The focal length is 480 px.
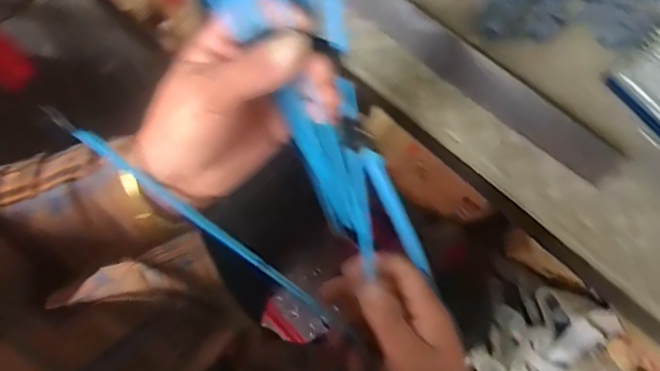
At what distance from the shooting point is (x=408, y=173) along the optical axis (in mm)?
1051

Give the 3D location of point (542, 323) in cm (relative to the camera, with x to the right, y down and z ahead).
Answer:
(39.5, 25.8, 90.6)

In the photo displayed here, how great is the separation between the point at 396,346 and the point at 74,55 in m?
1.41

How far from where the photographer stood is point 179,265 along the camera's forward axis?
0.53m

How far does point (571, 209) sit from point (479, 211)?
1.967 ft

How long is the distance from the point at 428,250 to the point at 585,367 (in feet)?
1.17

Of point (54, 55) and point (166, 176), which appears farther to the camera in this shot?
point (54, 55)

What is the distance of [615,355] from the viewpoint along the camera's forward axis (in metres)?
0.85

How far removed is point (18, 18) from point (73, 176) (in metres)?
1.29

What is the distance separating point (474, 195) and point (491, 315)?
24.3 centimetres

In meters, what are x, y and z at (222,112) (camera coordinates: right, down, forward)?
(-0.056, -0.038, 0.250)

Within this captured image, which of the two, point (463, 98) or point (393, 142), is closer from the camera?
point (463, 98)

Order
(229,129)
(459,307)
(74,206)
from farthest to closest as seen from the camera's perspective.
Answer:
(459,307), (74,206), (229,129)

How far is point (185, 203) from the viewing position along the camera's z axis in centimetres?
28.2

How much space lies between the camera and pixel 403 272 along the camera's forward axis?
326mm

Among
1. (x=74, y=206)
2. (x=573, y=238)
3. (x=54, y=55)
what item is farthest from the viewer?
(x=54, y=55)

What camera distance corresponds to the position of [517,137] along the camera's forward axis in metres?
0.43

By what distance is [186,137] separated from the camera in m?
0.25

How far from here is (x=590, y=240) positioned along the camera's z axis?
40.3 centimetres

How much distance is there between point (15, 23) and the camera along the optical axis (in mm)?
1306

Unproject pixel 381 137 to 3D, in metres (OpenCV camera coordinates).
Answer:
(0.109, -0.103, 1.033)

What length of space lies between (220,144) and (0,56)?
1289mm

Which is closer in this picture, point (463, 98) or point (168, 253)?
point (463, 98)
